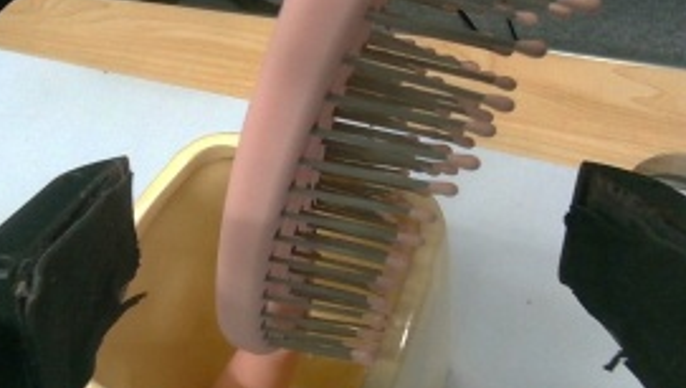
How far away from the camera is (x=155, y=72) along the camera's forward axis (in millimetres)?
391

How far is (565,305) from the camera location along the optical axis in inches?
9.15

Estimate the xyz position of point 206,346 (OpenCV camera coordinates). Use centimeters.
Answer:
(-4.8, 5.3, 19.0)

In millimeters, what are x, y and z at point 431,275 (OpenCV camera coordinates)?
(20, 18, 129)

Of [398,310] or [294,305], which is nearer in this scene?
[294,305]

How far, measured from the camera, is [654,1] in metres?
1.22

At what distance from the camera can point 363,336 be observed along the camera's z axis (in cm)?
12.0

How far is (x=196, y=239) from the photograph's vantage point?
17.2 centimetres

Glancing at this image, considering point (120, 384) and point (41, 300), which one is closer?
point (41, 300)

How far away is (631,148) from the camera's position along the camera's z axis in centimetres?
29.4

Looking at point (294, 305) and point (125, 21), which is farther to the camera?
point (125, 21)

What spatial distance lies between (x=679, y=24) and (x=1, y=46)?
1.25 metres

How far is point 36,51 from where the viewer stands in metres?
0.43

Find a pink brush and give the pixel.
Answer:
(332, 49)

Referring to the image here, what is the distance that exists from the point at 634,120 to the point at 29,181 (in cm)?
34.6

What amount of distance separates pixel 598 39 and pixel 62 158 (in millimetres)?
1152

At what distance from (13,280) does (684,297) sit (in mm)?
83

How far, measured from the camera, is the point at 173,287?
17.0 centimetres
